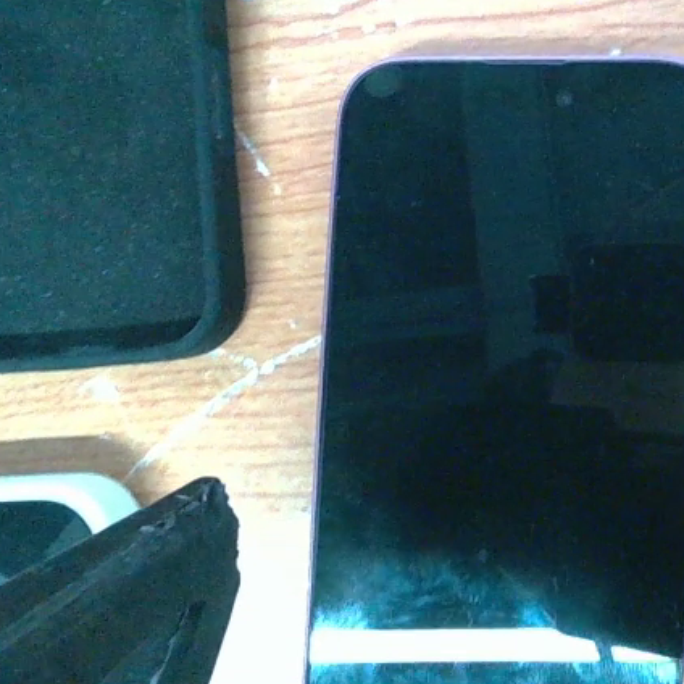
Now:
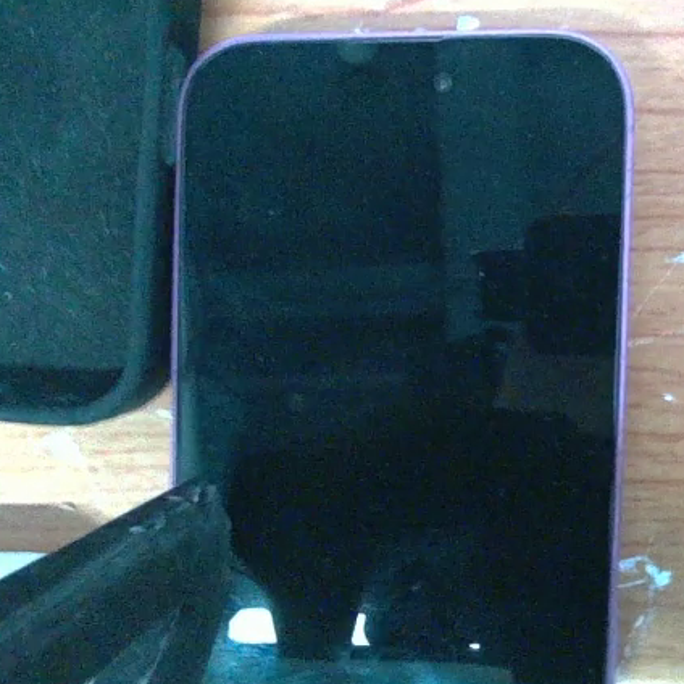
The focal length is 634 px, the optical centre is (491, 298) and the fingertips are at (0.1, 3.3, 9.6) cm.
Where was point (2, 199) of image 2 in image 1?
[93, 196]
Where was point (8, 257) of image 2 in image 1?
[103, 241]
